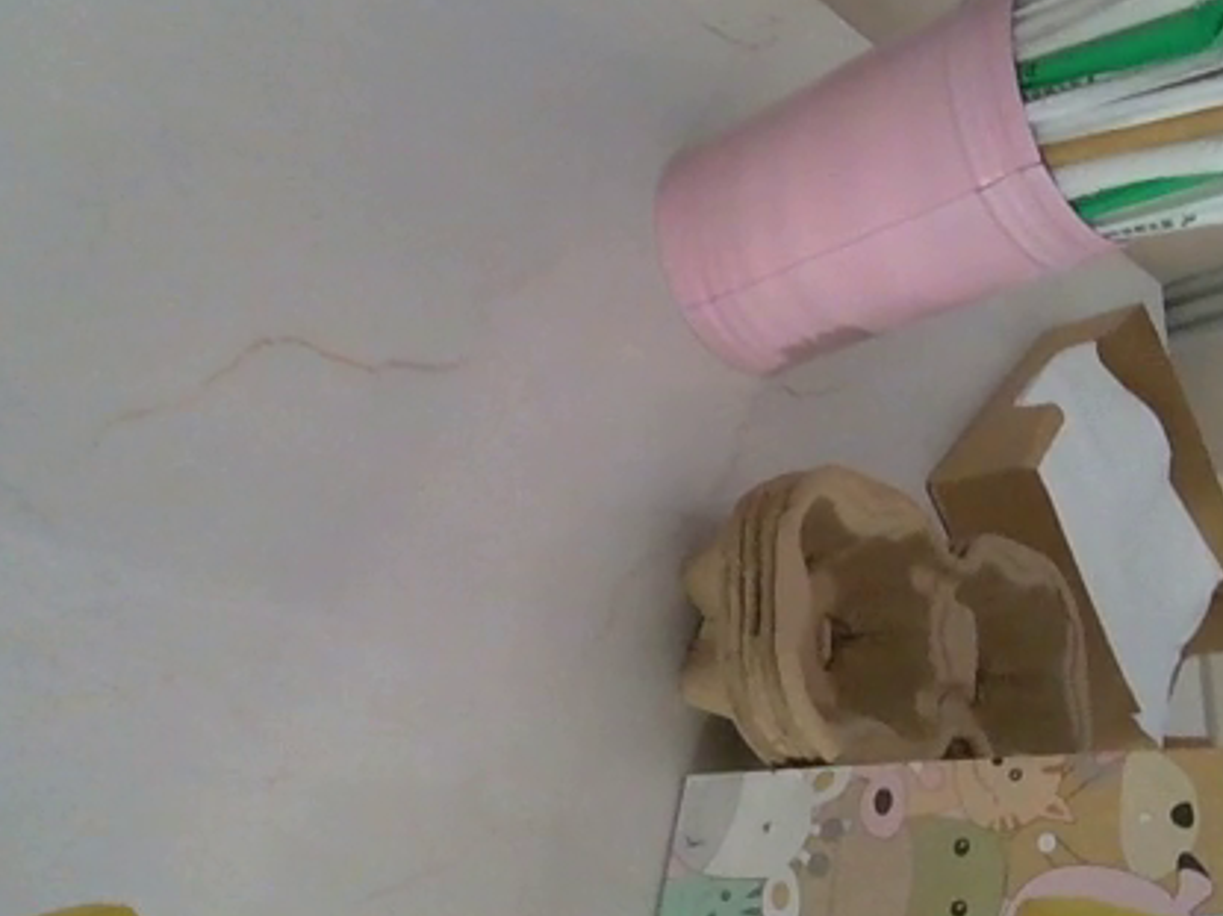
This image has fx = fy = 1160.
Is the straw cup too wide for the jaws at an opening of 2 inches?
yes
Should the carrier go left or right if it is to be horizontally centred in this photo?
left
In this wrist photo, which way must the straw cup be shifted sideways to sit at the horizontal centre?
left
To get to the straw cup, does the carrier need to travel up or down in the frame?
up
